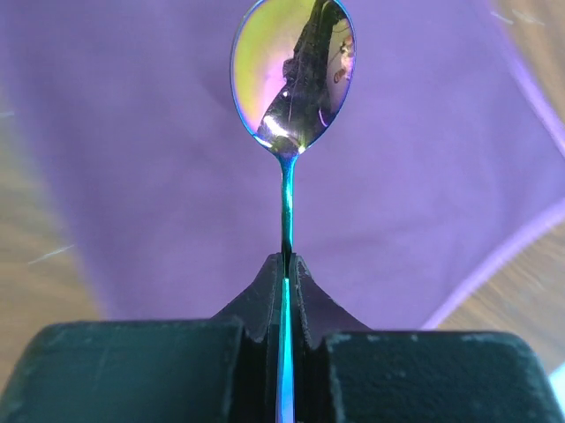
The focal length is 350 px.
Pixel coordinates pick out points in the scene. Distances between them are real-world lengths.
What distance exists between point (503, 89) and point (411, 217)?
92mm

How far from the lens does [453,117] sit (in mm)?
201

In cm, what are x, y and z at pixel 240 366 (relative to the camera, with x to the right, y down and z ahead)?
(-0.6, 1.7, 3.9)

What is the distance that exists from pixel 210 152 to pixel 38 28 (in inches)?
3.15

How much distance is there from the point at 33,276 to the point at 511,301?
37.2cm

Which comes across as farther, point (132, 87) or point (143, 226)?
point (143, 226)

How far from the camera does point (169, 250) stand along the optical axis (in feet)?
0.632

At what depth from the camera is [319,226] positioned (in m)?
0.213

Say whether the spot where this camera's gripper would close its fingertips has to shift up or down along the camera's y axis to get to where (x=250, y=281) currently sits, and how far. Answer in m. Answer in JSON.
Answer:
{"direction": "down", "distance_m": 0.023}

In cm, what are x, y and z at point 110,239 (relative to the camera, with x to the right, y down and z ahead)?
(-9.3, 1.2, 17.9)

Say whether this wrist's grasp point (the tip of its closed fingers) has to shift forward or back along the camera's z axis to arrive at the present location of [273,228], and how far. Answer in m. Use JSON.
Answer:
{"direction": "forward", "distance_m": 0.055}

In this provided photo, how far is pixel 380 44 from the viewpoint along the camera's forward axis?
16.8 centimetres

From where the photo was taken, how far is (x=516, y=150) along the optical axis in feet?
0.748

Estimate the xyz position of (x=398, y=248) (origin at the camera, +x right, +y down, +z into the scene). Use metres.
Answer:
(0.076, 0.022, 0.242)

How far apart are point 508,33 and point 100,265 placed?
253mm

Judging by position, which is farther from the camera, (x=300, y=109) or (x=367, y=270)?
(x=367, y=270)

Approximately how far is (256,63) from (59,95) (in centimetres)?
9.6

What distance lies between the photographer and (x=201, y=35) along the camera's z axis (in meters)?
0.146

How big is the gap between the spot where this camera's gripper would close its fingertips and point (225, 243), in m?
0.062

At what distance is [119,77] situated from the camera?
14.5 centimetres

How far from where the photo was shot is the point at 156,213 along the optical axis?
179mm

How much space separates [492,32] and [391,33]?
6.0 cm

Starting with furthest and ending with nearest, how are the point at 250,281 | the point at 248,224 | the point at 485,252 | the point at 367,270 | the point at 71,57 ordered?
the point at 485,252 > the point at 367,270 > the point at 250,281 > the point at 248,224 > the point at 71,57

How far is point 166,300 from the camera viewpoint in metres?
0.209

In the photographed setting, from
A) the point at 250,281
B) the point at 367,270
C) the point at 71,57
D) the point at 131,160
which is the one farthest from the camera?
the point at 367,270

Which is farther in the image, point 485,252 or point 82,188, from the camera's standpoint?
point 485,252

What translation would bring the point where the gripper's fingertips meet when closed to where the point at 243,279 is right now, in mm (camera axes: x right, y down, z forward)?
(-28, 21, 68)
